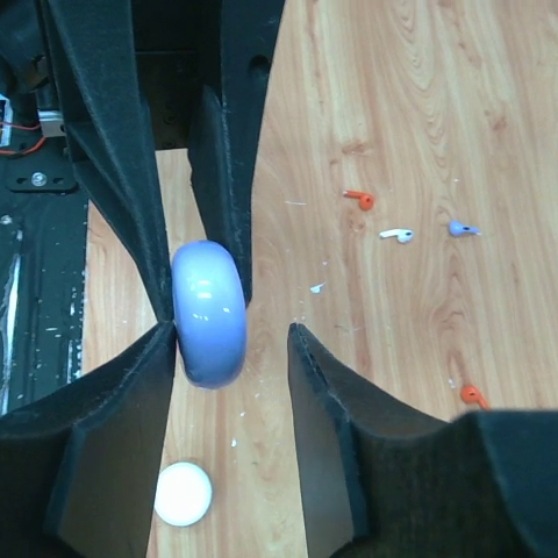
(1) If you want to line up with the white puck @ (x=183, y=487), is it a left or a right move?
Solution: left
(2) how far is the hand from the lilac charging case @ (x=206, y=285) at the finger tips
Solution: 2.2 cm
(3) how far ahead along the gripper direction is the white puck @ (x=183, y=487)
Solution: 2.7 cm
